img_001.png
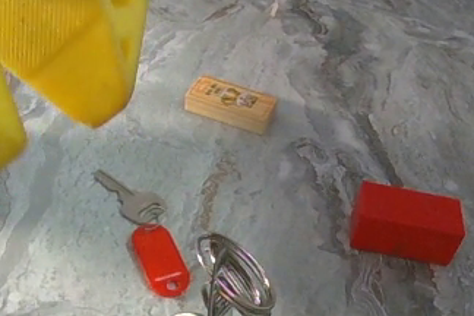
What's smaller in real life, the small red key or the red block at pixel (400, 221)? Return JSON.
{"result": "small red key"}
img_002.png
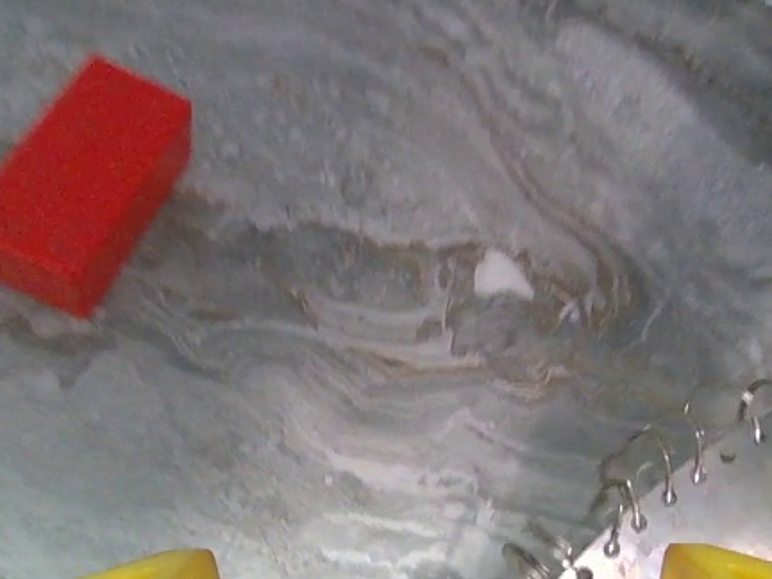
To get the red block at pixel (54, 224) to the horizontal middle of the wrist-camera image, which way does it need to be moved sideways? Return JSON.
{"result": "right"}
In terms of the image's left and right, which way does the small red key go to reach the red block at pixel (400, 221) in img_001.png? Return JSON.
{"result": "right"}
